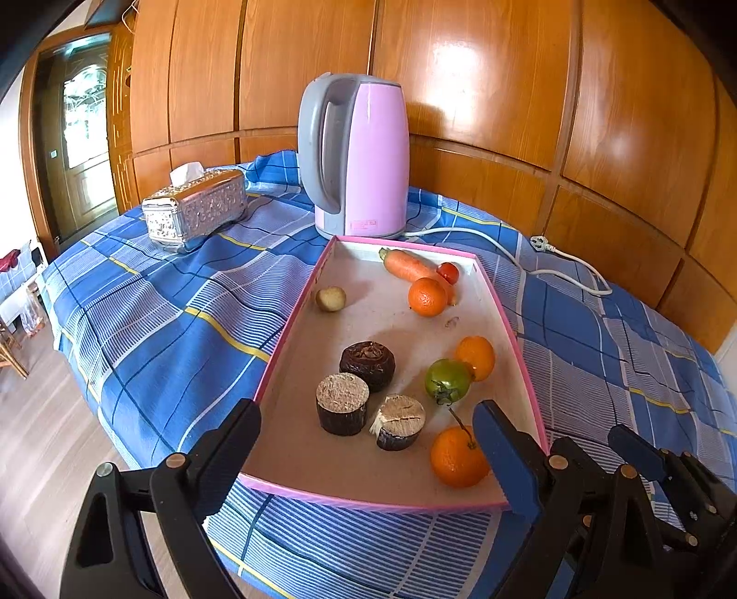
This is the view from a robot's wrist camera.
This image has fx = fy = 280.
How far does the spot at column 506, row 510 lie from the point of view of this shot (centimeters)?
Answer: The spot at column 506, row 510 sits about 13.8 cm away.
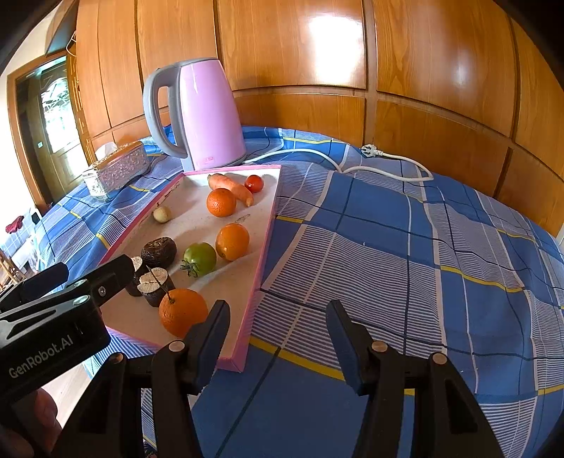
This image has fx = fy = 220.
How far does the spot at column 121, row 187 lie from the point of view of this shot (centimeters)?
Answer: The spot at column 121, row 187 sits about 43.0 cm away.
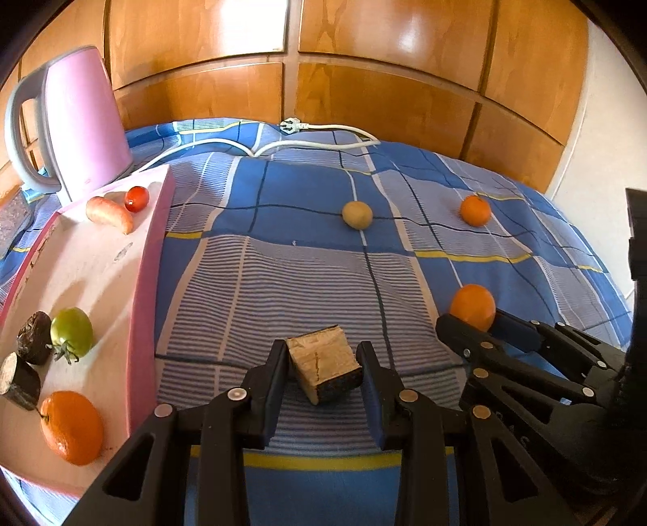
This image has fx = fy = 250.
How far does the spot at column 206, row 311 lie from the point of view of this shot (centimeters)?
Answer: The spot at column 206, row 311 sits about 14.1 cm away.
